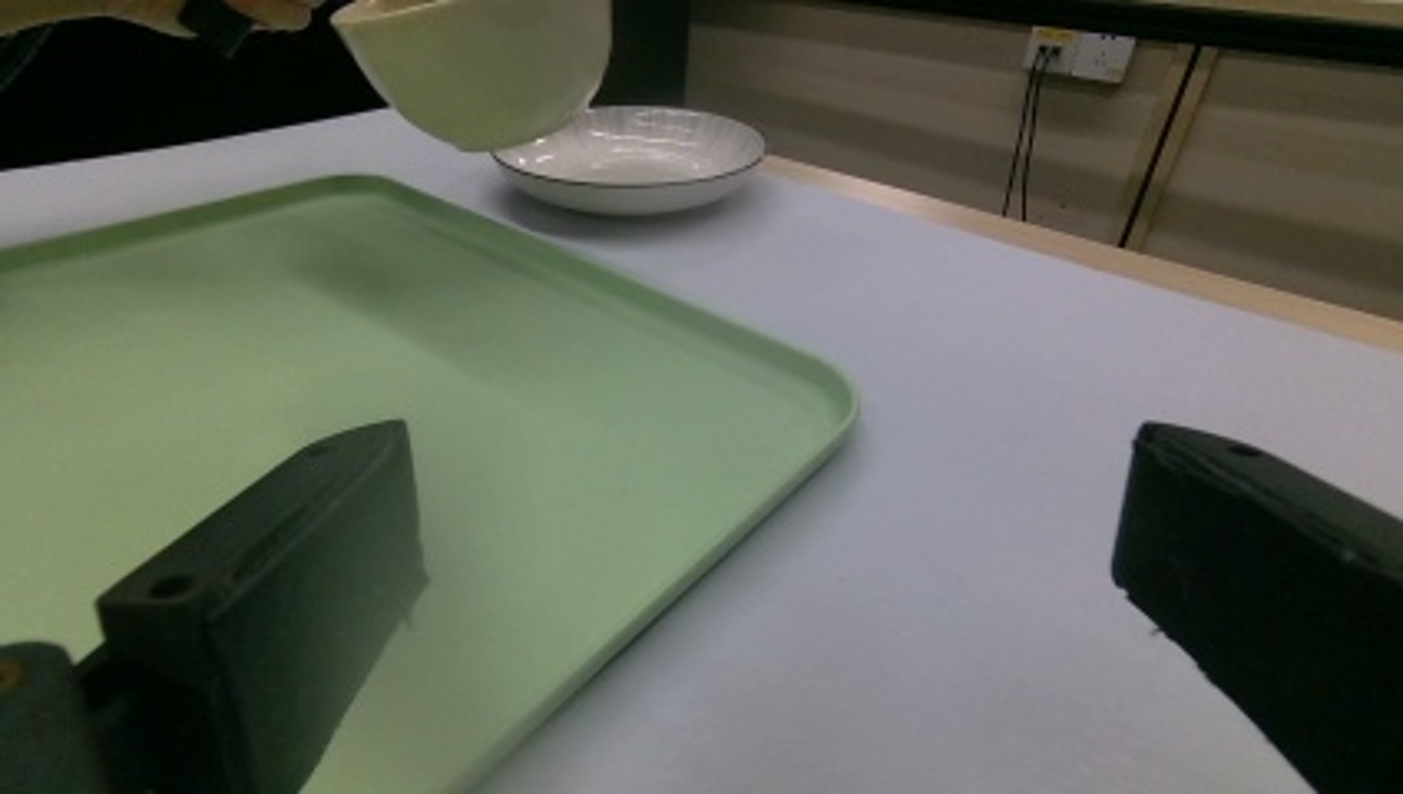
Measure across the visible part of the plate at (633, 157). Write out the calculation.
Physical size ≈ 16.8 cm
Opposite edges: (497, 160), (759, 160)
Size in the image = 759 - 497 = 262 px
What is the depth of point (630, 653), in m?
0.189
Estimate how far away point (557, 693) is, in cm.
16.8
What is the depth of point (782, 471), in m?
0.246
